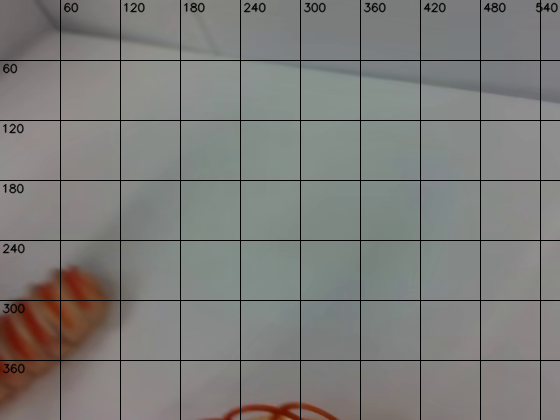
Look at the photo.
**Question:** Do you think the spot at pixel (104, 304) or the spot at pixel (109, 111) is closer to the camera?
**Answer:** The spot at pixel (104, 304)

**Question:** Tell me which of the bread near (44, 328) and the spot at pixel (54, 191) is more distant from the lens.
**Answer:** The spot at pixel (54, 191)

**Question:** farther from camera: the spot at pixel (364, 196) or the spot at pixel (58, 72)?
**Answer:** The spot at pixel (58, 72)

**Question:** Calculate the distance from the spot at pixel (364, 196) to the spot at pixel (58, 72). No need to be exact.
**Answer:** 59 cm

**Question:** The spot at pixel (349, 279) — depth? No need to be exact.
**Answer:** 37 cm

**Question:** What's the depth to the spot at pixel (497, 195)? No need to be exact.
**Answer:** 37 cm

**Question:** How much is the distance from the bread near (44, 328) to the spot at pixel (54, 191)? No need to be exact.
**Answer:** 24 cm

